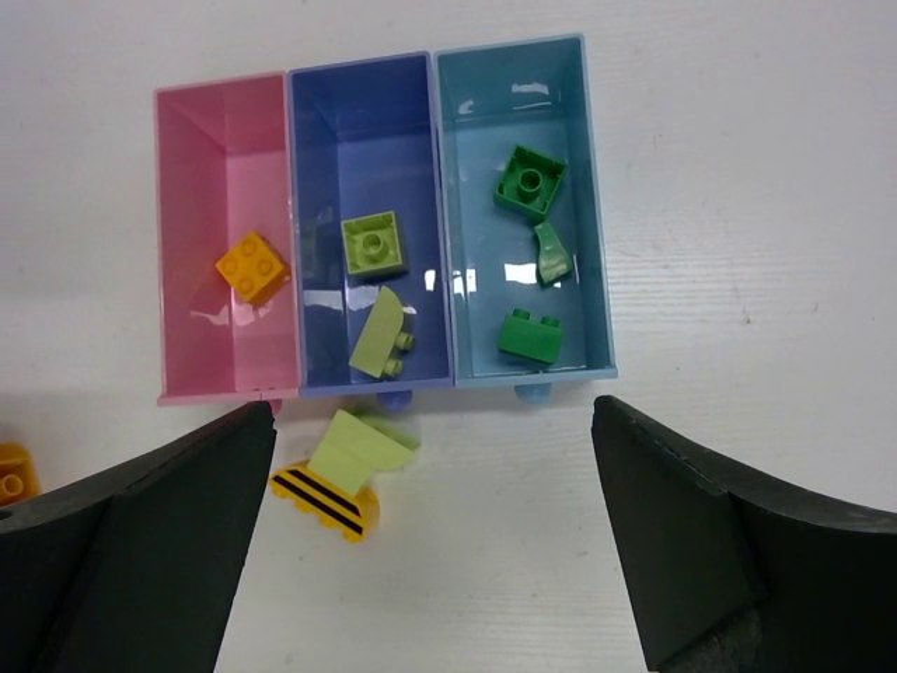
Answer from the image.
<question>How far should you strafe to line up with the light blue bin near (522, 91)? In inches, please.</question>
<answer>It's 1.8 in to the right.</answer>
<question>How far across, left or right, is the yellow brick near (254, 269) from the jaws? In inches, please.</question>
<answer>4.4 in to the left.</answer>
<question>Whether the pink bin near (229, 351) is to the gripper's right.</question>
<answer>No.</answer>
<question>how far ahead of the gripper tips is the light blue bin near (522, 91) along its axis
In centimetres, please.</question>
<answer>22.5 cm from the fingertips.</answer>
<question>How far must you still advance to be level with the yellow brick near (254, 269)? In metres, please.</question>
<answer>I'd say 0.162 m.</answer>
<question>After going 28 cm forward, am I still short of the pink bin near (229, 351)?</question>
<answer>No.</answer>
